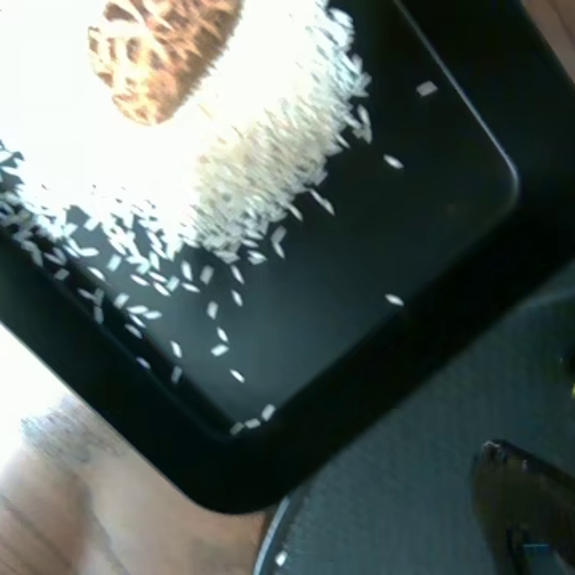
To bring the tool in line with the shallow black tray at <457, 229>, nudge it right.
